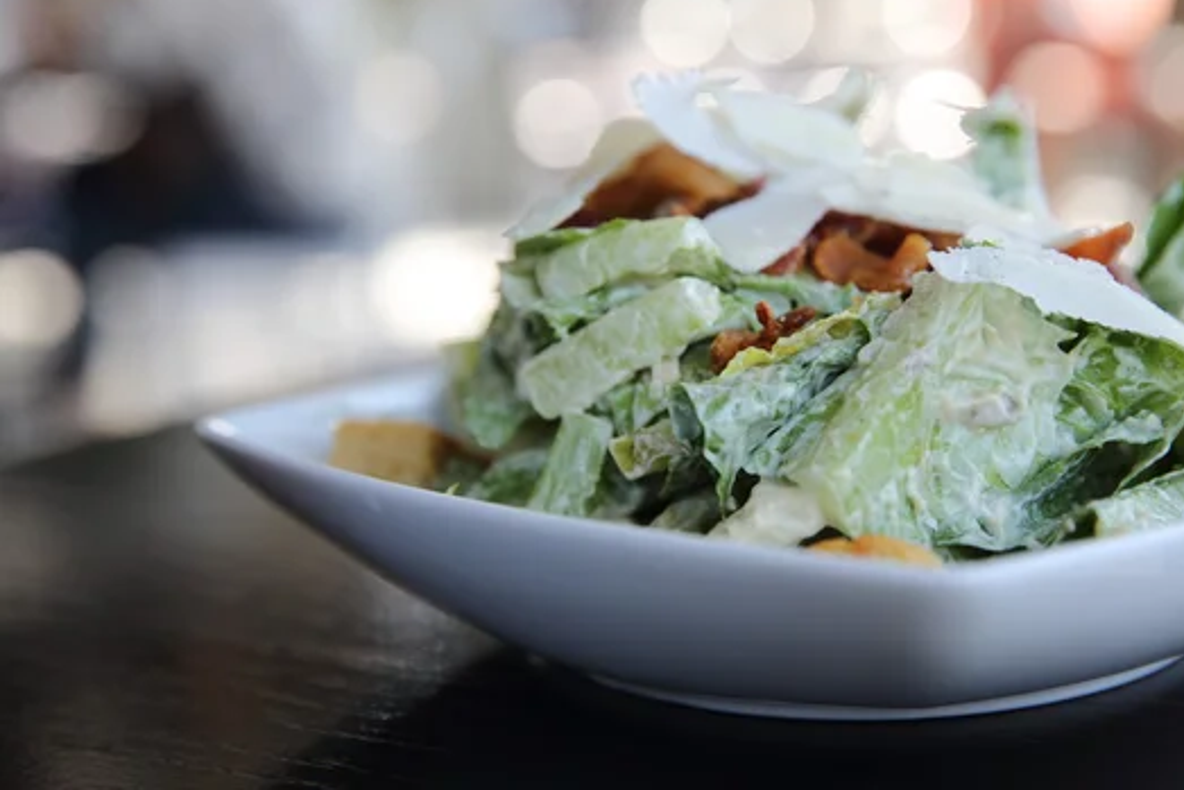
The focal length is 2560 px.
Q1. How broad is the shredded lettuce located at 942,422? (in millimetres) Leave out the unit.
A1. 49

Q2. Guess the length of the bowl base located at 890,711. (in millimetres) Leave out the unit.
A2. 101

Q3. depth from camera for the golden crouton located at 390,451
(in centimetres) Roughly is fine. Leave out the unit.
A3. 53

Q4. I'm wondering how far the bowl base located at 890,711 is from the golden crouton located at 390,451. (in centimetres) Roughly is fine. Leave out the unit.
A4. 14

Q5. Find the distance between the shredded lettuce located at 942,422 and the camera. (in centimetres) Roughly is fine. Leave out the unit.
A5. 43

